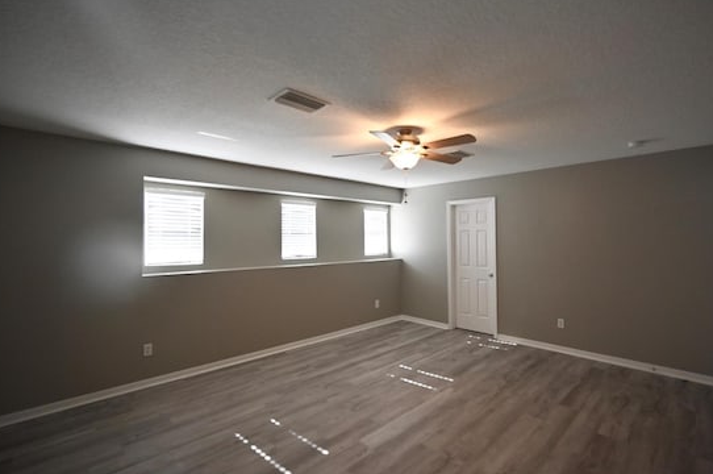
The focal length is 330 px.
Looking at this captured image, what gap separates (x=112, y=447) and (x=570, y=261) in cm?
502

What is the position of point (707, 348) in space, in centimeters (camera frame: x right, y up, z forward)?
(363, -115, 320)

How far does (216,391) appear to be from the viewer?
351cm

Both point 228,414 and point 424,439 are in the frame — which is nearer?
point 424,439

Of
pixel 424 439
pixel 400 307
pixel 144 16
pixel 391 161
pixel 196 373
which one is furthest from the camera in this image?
pixel 400 307

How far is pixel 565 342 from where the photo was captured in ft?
13.9

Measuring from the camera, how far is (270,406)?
124 inches

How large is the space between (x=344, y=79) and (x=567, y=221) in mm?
3696

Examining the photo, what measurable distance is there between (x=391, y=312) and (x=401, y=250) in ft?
3.85

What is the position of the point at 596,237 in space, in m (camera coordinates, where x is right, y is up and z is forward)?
(3.02, -0.01, 3.95)

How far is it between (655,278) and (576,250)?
842 mm

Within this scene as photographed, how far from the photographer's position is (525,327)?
15.2 ft

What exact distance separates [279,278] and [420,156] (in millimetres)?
2785

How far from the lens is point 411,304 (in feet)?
20.3

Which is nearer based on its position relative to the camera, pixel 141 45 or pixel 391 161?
pixel 141 45

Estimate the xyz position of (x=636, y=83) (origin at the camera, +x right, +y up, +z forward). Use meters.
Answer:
(1.75, 0.96, 1.93)

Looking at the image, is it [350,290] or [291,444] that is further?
[350,290]

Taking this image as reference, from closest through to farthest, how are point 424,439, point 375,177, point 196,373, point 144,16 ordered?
point 144,16
point 424,439
point 196,373
point 375,177

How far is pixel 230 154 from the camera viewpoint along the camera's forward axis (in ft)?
12.7

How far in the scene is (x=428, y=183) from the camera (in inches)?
225

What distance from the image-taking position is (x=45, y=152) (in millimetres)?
3174

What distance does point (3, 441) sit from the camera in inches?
109

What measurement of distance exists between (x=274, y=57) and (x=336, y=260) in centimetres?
410
